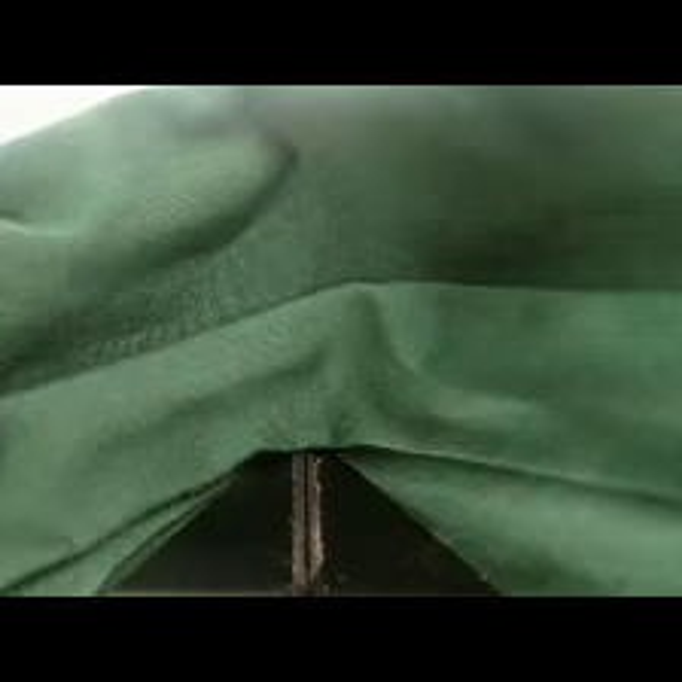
* **depth to pixel <38, 108>:** 144 millimeters
